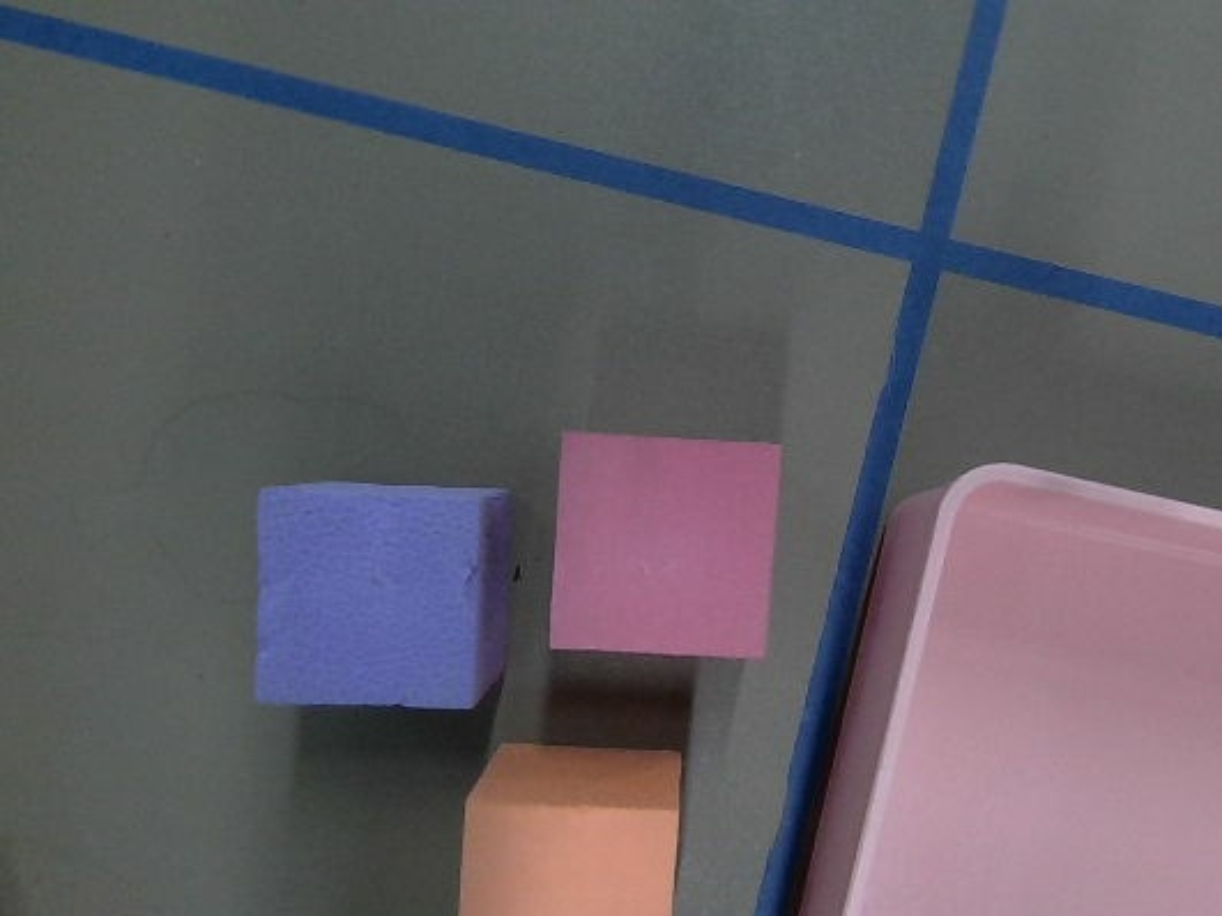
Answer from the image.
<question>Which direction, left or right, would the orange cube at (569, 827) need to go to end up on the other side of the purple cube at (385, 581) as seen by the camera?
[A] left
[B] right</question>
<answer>[A]</answer>
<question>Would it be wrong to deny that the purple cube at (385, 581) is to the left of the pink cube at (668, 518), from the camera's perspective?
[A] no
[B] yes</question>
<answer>[B]</answer>
